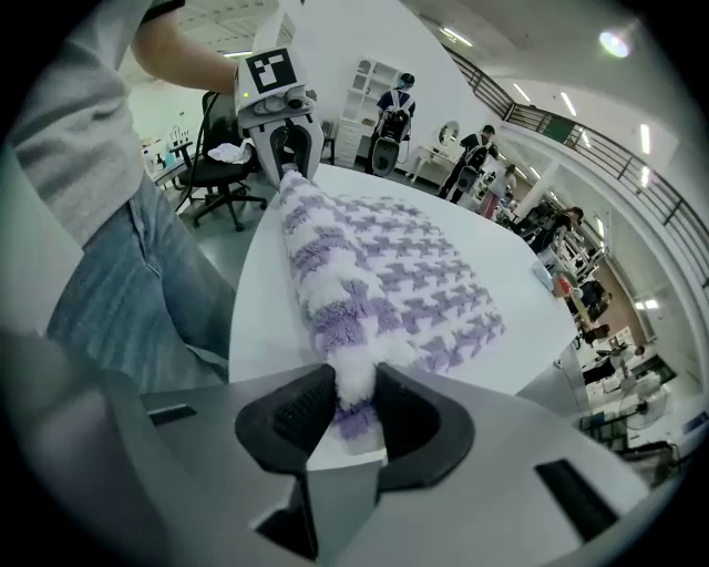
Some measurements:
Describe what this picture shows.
Two grippers hold a fluffy purple and white patterned cloth at the edge of a white table in a busy indoor workspace, with a person in jeans on the left and other people in the background.
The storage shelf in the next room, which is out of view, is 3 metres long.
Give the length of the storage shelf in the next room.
The storage shelf in the next room is 3 metres long.
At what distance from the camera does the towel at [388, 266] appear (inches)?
9.9 inches.
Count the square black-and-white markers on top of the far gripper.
One
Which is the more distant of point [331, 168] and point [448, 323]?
Point [331, 168].
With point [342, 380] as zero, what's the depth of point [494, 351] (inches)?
4.7 inches.
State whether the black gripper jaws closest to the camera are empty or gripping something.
Gripping something
